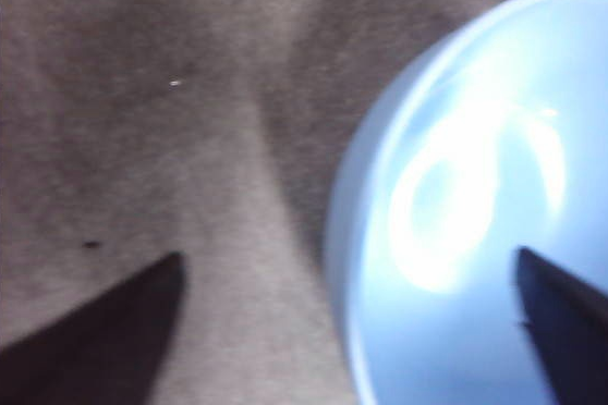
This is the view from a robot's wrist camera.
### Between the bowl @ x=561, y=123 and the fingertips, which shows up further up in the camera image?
the bowl @ x=561, y=123

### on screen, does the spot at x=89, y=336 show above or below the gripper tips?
below

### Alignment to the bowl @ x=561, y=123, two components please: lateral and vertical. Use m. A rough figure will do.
right: 0.07 m; up: 0.02 m

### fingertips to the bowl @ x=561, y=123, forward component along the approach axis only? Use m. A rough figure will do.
0.06 m

